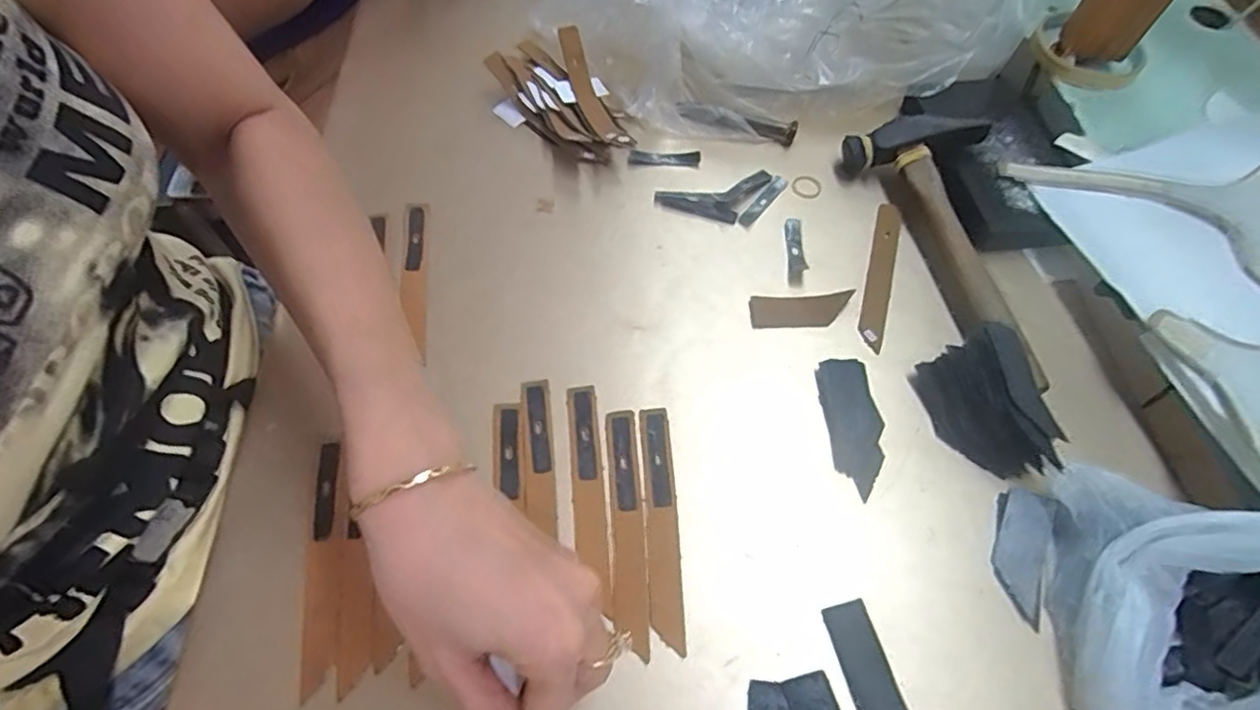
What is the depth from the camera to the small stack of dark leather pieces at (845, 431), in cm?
35.3
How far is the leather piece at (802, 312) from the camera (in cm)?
39.7
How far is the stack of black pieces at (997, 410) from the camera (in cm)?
34.1
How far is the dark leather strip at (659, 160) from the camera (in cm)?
46.4
